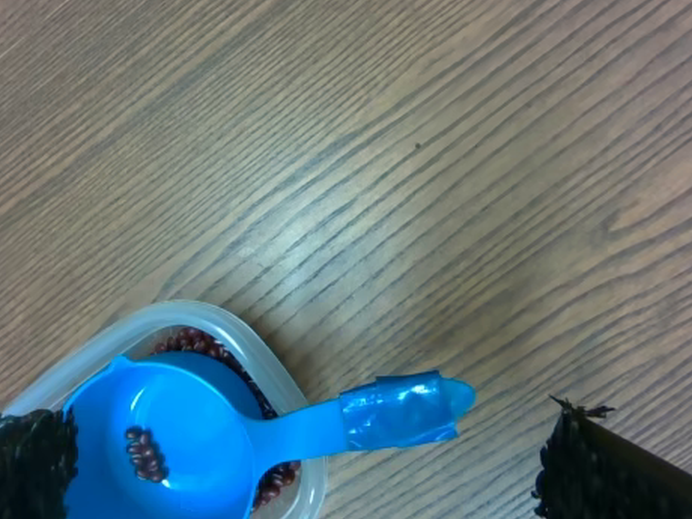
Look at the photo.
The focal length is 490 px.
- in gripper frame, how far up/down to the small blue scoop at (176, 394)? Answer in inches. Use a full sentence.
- In the end effector's frame, the vertical correction needed to align with the small blue scoop at (176, 394) is 3.4 inches down.
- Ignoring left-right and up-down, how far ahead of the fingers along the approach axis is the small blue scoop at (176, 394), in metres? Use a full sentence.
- The small blue scoop at (176, 394) lies ahead of the gripper tips, along the gripper axis, by 0.114 metres.
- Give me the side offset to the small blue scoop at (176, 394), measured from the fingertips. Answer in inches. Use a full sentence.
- The arm's lateral step to align the jaws with the small blue scoop at (176, 394) is 2.7 inches left.
